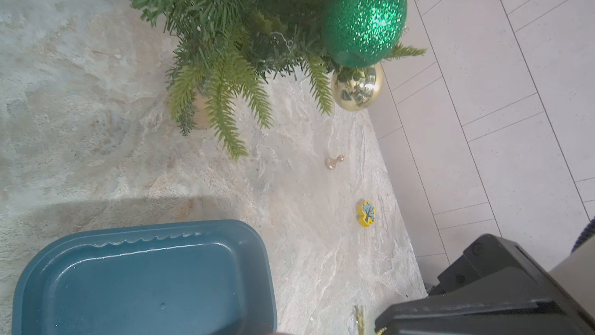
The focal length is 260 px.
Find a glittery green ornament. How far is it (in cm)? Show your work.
Location: (364, 20)
Endpoints: (323, 18), (405, 18)
Apparent size = 405 − 323 = 82 px
Real size ≈ 5.4 cm
Distance from the camera = focal length × real size / apparent size = 260 × 5.4 / 82 = 17.1 cm
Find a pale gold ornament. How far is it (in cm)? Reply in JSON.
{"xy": [356, 83], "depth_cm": 27.6}
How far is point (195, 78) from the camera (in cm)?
21.5
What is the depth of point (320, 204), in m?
0.519
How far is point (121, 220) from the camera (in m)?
0.315
